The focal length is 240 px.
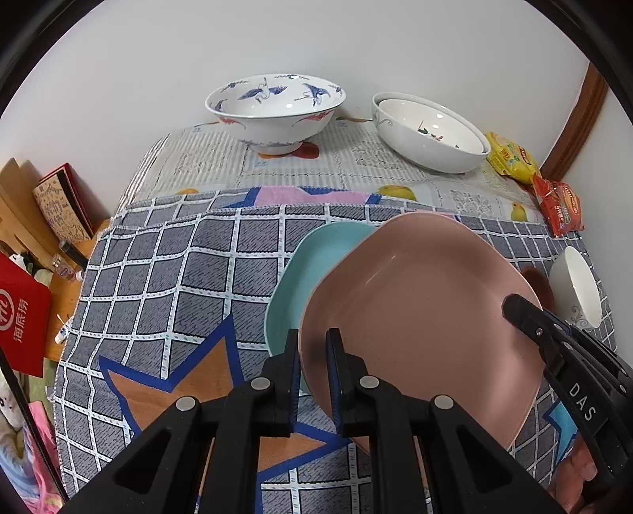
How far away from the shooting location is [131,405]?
12.4 centimetres

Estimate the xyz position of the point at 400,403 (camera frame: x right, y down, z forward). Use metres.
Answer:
(0.028, 0.041, 0.066)

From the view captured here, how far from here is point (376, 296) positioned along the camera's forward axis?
14.8 cm

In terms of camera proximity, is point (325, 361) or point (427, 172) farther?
point (427, 172)

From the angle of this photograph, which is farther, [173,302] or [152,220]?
[152,220]

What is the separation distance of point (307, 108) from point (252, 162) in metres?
0.133

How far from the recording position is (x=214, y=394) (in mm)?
143

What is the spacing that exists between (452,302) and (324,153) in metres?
0.255

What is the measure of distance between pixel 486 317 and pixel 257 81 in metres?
0.416

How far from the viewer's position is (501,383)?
0.392ft

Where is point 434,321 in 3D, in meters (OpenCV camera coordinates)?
(0.082, 0.031, 0.147)

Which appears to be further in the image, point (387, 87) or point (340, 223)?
point (387, 87)

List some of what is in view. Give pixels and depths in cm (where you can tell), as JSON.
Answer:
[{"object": "teal plate", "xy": [313, 265], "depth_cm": 19.1}, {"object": "red box", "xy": [21, 316]}, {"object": "checked cloth", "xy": [177, 276], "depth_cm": 18.0}, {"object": "blue-crane bowl", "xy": [275, 111], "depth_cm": 31.7}]

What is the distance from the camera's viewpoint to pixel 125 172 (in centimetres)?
38.3

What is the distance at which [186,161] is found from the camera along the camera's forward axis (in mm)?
283

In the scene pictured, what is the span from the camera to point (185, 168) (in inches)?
10.90

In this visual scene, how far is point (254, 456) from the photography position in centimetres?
5.3

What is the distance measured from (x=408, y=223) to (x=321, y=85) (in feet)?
0.933
